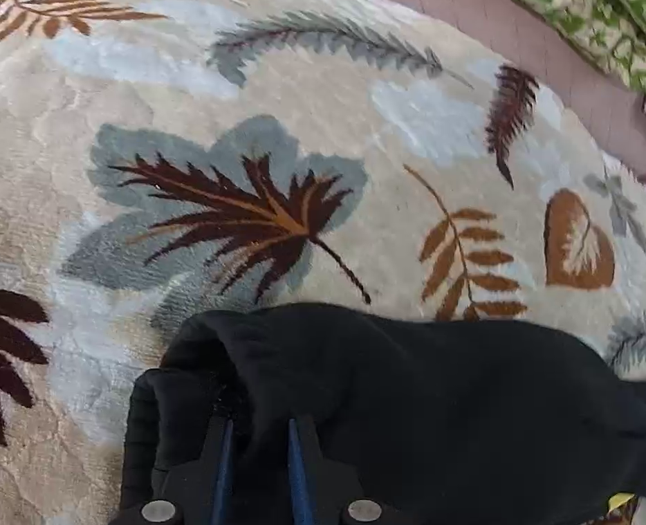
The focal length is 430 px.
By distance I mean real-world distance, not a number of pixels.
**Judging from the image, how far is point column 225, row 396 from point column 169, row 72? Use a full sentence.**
The segment joining point column 225, row 396 and point column 169, row 72 has a length of 18.9 centimeters.

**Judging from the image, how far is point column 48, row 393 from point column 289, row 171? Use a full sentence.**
The segment joining point column 48, row 393 and point column 289, row 171 has a length of 16.2 centimeters.

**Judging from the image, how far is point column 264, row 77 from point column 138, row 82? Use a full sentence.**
The segment joining point column 264, row 77 and point column 138, row 82 has a length of 7.9 centimeters.

